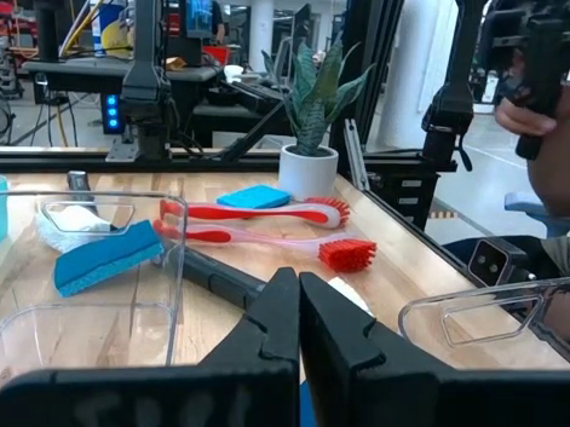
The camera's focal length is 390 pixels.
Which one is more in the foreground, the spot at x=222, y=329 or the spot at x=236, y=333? the spot at x=236, y=333
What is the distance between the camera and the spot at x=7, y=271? 16.1 inches
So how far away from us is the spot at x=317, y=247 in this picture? 19.4 inches
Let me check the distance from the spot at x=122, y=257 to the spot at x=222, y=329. 5.0 inches
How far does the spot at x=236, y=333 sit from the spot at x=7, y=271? 17.8 inches
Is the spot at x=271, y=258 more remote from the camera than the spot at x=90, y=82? no
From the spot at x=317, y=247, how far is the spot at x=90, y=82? 37.4 inches
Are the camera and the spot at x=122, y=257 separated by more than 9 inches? yes
